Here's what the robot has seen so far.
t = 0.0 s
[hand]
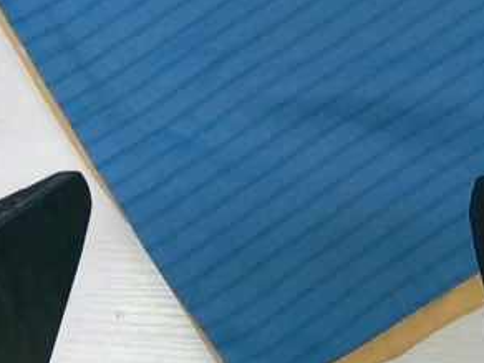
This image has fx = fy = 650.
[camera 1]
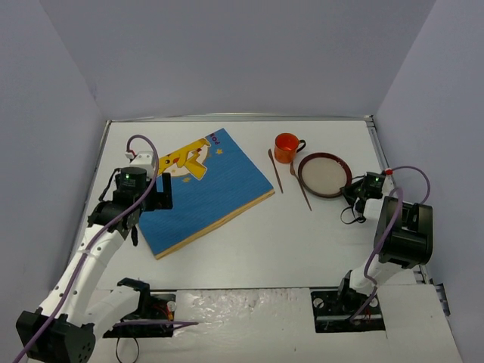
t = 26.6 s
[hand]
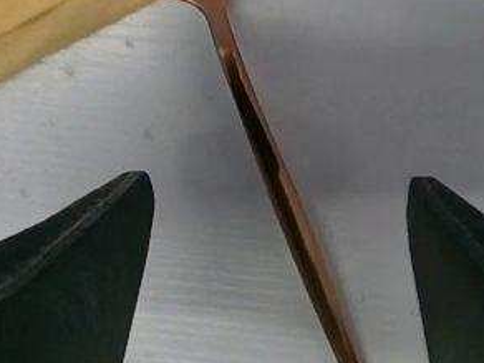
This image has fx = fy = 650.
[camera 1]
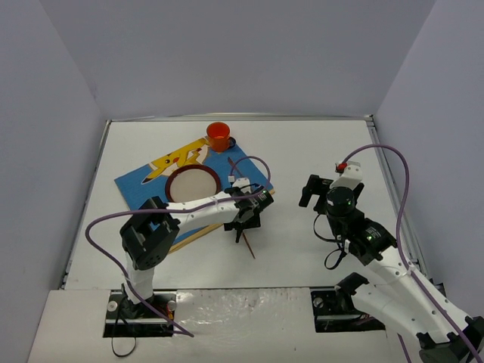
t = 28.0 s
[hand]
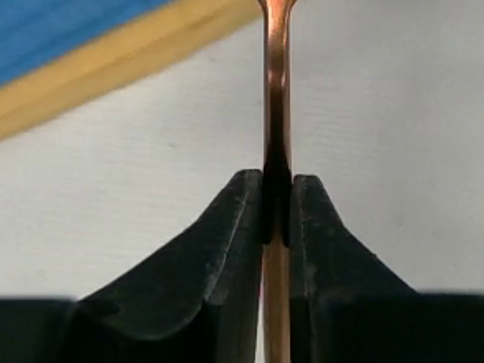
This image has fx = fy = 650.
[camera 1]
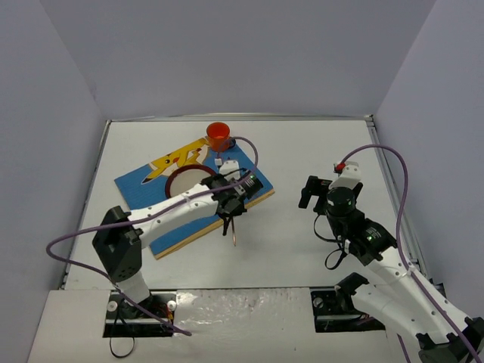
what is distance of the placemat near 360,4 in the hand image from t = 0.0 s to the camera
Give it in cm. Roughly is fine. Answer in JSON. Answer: {"value_cm": 30}
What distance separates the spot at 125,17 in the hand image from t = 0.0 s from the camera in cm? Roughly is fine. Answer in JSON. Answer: {"value_cm": 31}
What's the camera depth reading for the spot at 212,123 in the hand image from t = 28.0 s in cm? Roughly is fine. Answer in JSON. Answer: {"value_cm": 26}
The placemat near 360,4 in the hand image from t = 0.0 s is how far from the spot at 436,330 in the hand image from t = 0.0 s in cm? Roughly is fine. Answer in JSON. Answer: {"value_cm": 16}
